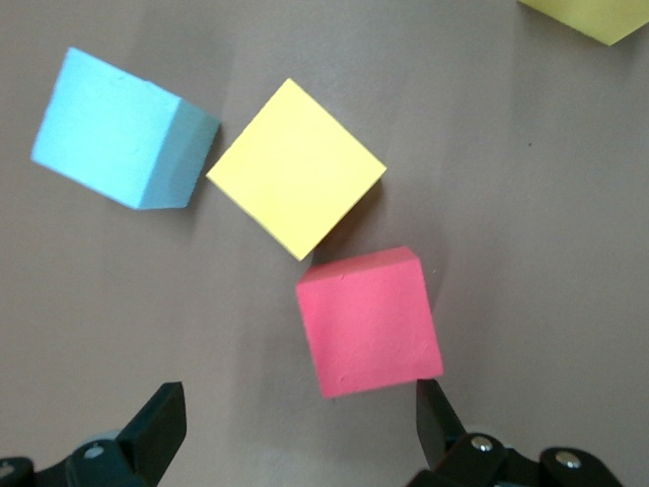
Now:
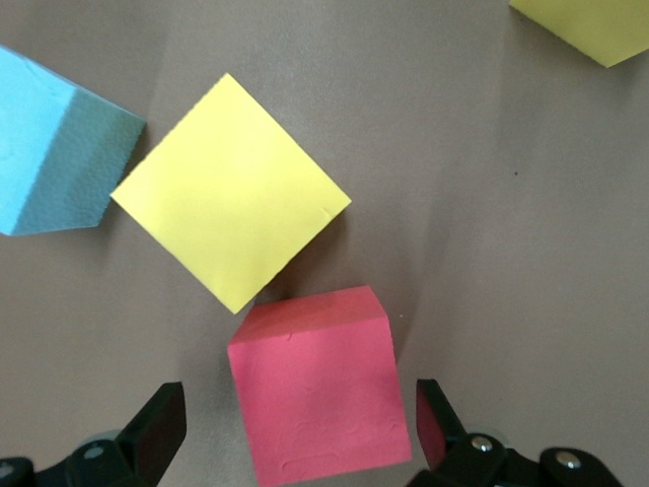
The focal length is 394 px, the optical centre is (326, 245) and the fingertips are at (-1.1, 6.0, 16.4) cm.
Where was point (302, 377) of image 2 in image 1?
[354, 308]
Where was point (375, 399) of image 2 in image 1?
[412, 326]
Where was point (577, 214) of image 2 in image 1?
[588, 177]
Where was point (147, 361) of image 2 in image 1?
[227, 313]
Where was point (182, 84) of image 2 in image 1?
[246, 90]
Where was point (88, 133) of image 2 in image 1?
[185, 132]
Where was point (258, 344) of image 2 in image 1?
[318, 283]
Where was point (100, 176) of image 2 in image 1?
[190, 165]
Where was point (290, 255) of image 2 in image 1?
[342, 212]
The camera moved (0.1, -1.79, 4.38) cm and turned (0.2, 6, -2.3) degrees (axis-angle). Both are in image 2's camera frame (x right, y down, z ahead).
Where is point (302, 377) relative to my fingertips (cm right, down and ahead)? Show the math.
Same point in image 1: (354, 308)
Lens distortion: small
Corrected for the turn = (354, 308) rotated by (-0.2, -6, 2.3) degrees = (310, 310)
Parallax in y = 310 − 377 = -67 px
Pixels from centre = 310 − 245 = 65 px
Depth = (focal length × move down − pixels from centre × move ahead) / parallax = (394 × (-1.79) − 65 × 4.38) / (-67) = (-705.26 − 284.7) / (-67) = -989.96 / (-67) = 14.8 cm
Right of the camera = (x − centre x) × depth / focal length = (302 − 326) × 14.8 / 394 = -0.9 cm
Down from the camera = (y − centre y) × depth / focal length = (377 − 245) × 14.8 / 394 = 5.0 cm
Offset = (right, down, depth) − fingertips = (-0.9, 5.0, 14.8) − (-1.1, 6.0, 16.4) = (0.2, -1.0, -1.6) cm
If I closed now, would that point be between the fingertips? maybe
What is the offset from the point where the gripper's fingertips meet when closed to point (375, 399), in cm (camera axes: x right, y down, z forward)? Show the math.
Same point in image 1: (412, 326)
Lens distortion: small
Corrected for the turn = (412, 326) rotated by (-0.2, -6, 2.3) degrees = (366, 329)
Parallax in y = 329 − 399 = -70 px
Pixels from centre = 329 − 245 = 84 px
Depth = (focal length × move down − pixels from centre × move ahead) / parallax = (394 × (-1.79) − 84 × 4.38) / (-70) = (-705.26 − 367.92) / (-70) = -1073.18 / (-70) = 15.3 cm
Right of the camera = (x − centre x) × depth / focal length = (375 − 326) × 15.3 / 394 = 1.9 cm
Down from the camera = (y − centre y) × depth / focal length = (399 − 245) × 15.3 / 394 = 6.0 cm
Offset = (right, down, depth) − fingertips = (1.9, 6.0, 15.3) − (-1.1, 6.0, 16.4) = (3.0, 0.0, -1.1) cm
If I closed now, would that point be between the fingertips? maybe
